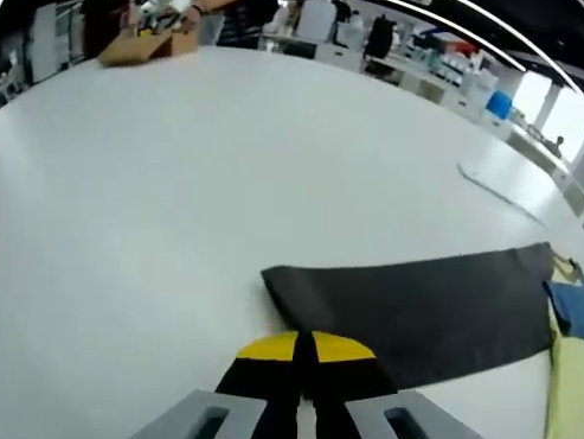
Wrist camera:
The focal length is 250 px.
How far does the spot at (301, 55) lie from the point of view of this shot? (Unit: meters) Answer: 2.022 meters.
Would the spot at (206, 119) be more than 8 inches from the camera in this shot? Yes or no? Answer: Yes.
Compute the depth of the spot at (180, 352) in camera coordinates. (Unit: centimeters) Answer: 13.0 centimeters.
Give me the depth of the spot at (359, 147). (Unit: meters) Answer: 0.349 meters.
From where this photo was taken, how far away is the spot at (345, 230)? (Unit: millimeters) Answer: 226 millimeters.
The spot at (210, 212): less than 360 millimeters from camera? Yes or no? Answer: Yes.
